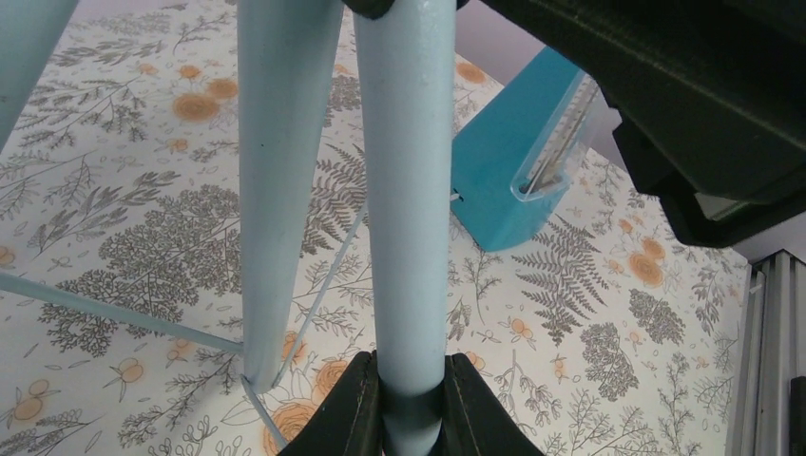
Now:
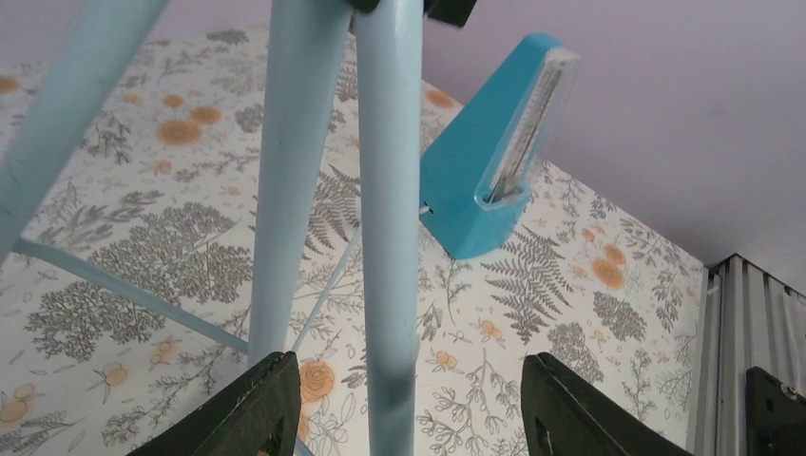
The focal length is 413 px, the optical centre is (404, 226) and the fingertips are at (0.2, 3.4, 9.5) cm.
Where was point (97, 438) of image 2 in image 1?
[113, 439]
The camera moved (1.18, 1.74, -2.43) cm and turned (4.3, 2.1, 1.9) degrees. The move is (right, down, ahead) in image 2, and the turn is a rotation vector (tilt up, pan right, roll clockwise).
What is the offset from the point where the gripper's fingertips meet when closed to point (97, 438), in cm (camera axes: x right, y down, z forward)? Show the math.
Match in image 1: (113, 439)
Lens distortion: small
Without the rotation = (113, 439) rotated by (-4.3, -2.1, -1.9) degrees = (84, 497)
Disparity in y = 497 - 438 = 59 px
Pixels from centre = 497 - 226 = 271 px
Depth = (focal length · move down - pixels from centre · move ahead) / disparity = (413 · 1.74 - 271 · (-2.43)) / 59 = (718.62 - (-658.53)) / 59 = 1377.15 / 59 = 23.3 cm
Right of the camera ≈ -17.6 cm
Down from the camera ≈ 12.1 cm
From the fingertips = (right, down, depth) - fingertips = (-17.6, 12.1, 23.3) - (0.2, 3.4, 9.5) = (-17.8, 8.7, 13.8) cm
Between the fingers? no
